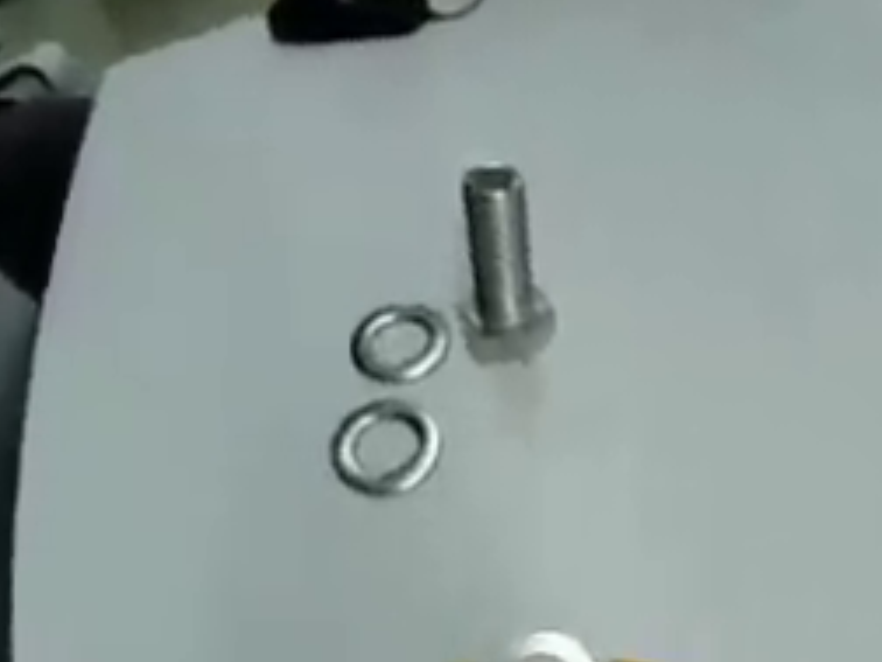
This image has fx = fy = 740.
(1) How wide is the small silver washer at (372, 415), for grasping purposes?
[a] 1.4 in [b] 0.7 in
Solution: [a] 1.4 in
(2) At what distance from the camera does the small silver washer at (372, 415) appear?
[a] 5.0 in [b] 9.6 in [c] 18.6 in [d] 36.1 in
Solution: [b] 9.6 in
